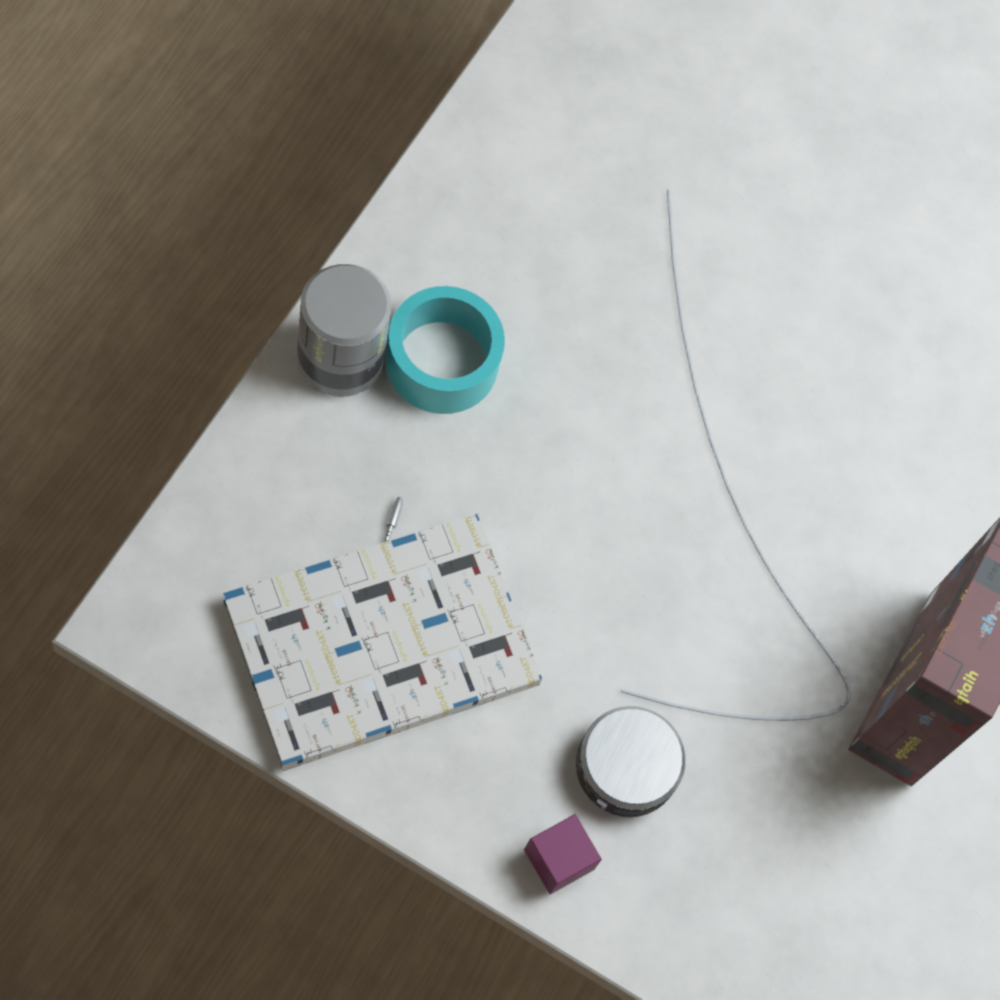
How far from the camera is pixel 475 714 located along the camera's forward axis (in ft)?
5.823

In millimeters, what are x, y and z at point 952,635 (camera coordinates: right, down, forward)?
(336, 101, 1626)

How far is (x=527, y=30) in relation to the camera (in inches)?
79.64

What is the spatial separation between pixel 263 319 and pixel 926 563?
1.081 m

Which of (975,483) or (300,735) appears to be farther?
(975,483)

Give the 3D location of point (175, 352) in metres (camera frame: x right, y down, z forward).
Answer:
(-0.394, -0.179, 2.656)

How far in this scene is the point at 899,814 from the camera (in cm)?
178.6

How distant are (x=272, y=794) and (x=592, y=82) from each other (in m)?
0.917

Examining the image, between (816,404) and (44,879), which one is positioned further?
(44,879)

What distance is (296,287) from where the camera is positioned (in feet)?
8.882

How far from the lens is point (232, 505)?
181.7 centimetres

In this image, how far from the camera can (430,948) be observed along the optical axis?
242.6 cm

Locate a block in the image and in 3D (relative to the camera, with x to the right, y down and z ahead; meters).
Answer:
(562,854), at (0.049, 0.275, 1.698)

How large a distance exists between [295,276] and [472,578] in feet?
3.295

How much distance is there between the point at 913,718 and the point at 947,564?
0.764ft

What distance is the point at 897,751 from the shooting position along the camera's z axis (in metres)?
1.749

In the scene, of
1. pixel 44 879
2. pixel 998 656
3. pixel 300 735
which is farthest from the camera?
pixel 44 879

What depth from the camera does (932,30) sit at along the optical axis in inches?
81.74

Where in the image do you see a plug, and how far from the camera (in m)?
[394, 516], 1.821 m
